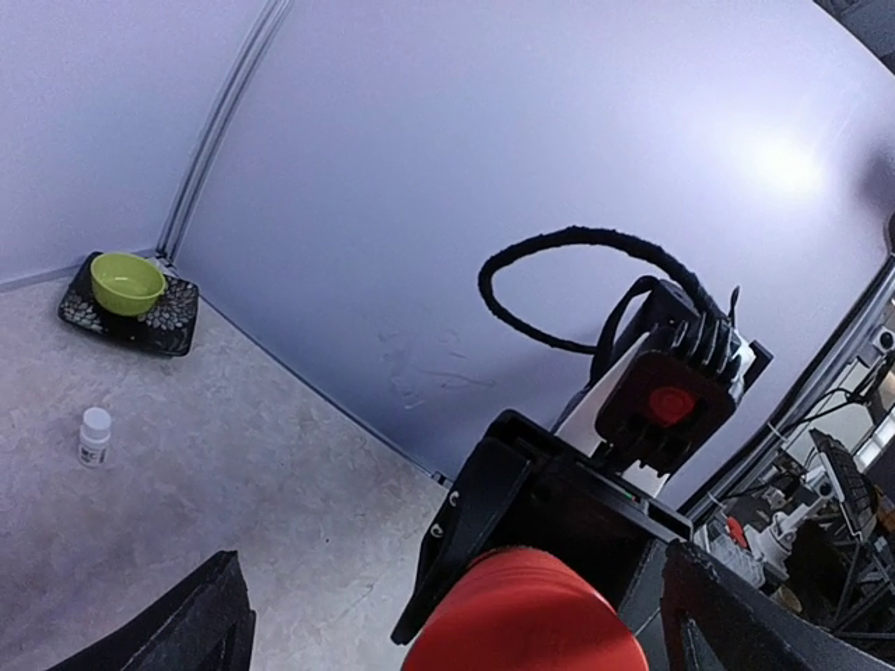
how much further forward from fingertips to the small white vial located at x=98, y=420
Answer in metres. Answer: 0.250 metres in the pointing direction.
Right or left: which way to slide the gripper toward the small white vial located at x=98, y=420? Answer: Left, I think.
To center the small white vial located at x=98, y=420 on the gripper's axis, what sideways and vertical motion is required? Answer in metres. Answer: The gripper should go 0.335 metres left and 0.154 metres down.
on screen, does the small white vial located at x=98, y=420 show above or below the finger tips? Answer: The small white vial located at x=98, y=420 appears above the finger tips in the picture.
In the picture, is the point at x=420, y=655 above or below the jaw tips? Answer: The point at x=420, y=655 appears below the jaw tips in the picture.
